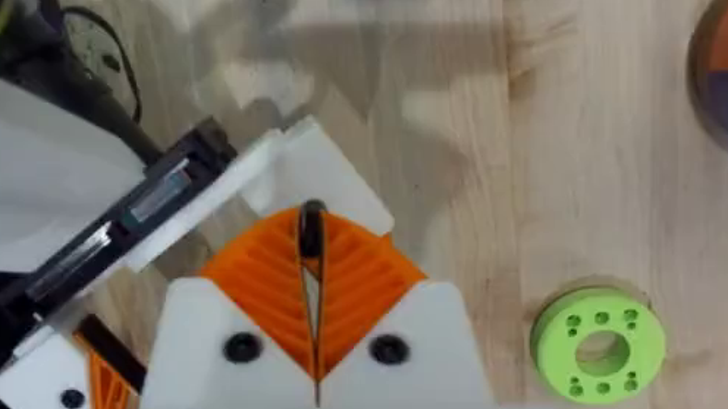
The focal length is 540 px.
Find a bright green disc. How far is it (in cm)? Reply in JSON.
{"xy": [603, 380], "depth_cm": 38.6}
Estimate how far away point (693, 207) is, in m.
0.370
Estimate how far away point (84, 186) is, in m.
0.165
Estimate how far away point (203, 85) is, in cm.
36.7
